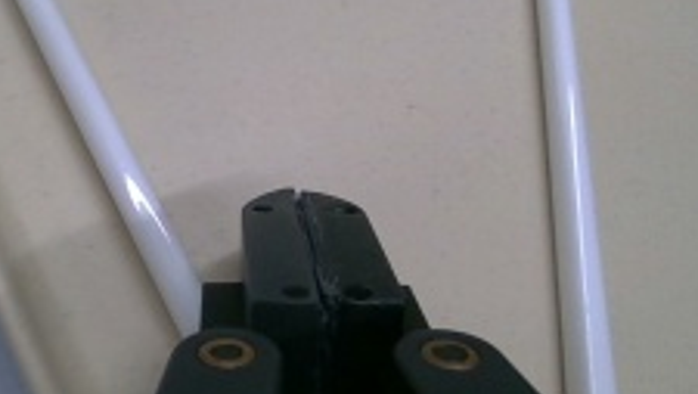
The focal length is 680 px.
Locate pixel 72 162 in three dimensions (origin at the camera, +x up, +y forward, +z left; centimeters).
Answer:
(0.6, 10.5, 4.5)

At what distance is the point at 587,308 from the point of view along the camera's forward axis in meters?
0.146

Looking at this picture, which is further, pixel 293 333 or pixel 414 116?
pixel 414 116

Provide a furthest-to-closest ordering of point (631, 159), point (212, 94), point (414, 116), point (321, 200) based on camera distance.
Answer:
point (631, 159)
point (414, 116)
point (212, 94)
point (321, 200)

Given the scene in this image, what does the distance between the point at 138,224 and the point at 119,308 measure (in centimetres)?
1.4

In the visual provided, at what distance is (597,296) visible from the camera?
0.485 feet

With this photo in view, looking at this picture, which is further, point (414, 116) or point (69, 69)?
point (414, 116)

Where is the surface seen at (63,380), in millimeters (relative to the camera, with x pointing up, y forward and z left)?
(-27, 93, 42)

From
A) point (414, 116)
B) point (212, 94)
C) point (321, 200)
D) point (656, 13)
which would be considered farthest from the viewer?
point (656, 13)

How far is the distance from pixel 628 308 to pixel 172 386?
115 mm

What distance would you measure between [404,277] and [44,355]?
66 millimetres

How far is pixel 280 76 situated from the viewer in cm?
13.1

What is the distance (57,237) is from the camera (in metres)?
0.098

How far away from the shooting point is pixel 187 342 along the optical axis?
0.071m

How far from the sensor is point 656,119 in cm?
17.5

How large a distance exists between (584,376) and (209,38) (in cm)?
9.8

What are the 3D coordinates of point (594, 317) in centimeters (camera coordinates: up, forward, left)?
(-2.5, 14.5, -4.8)

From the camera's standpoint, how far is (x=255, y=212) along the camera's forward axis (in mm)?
102

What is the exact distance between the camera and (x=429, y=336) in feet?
0.252

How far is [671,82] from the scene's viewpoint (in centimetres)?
18.2

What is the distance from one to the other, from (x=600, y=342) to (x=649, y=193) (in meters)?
0.041

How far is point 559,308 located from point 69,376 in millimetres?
97

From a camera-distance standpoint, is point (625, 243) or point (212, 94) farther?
point (625, 243)
